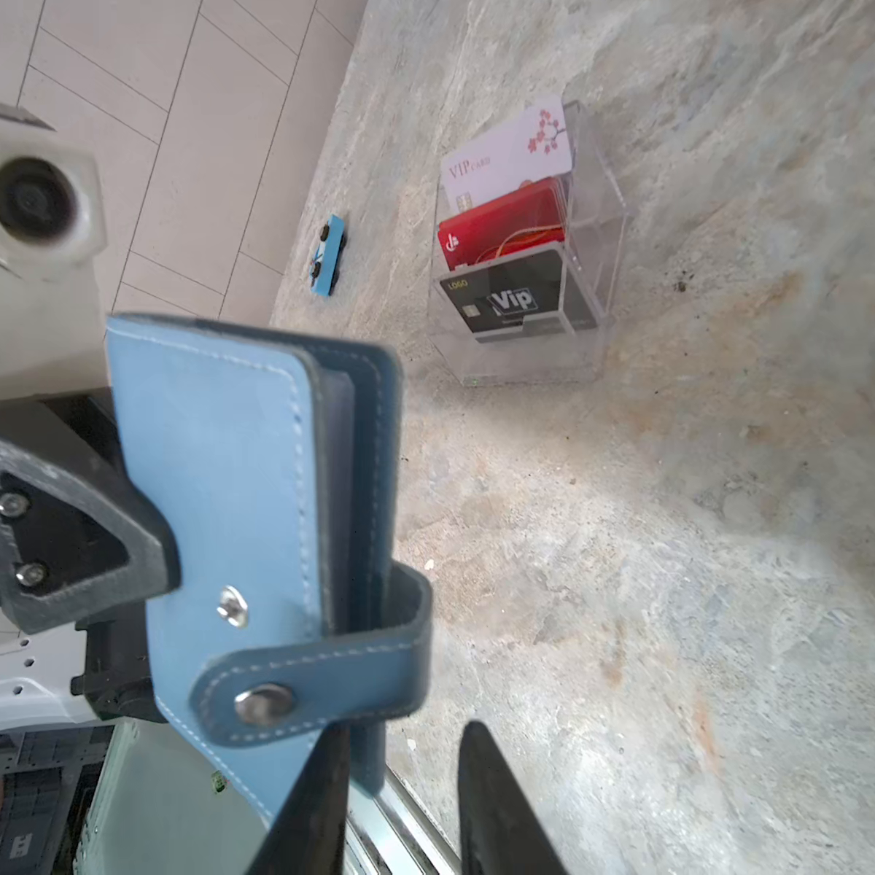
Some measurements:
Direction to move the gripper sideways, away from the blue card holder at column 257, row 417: right.
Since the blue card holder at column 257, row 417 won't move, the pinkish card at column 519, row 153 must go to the left in the image to meet it.
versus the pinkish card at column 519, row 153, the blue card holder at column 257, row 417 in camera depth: closer
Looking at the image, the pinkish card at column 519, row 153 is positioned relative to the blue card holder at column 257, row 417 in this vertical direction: up.
